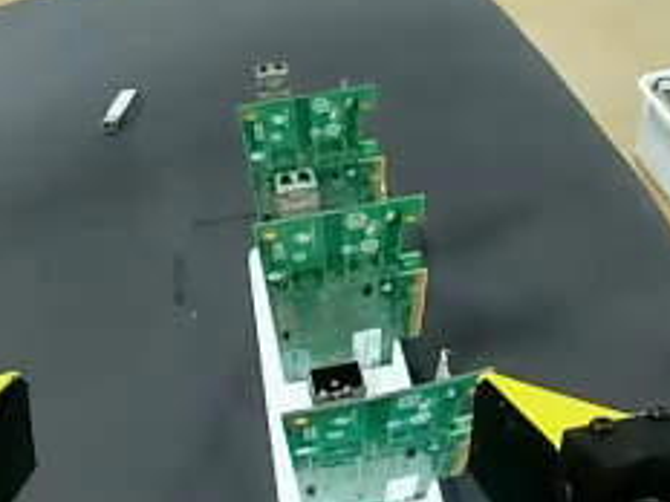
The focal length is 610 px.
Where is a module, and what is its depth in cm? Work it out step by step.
Location: (347, 269)
Edges: (272, 303), (425, 275)
Apparent size = √((425 - 272)² + (303 - 275)²) = 156 px
Real size ≈ 6.5 cm
Distance from the camera = focal length × real size / apparent size = 610 × 6.5 / 156 = 25.4 cm
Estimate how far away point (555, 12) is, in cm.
203.4
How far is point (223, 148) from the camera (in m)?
0.495
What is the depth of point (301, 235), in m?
0.226
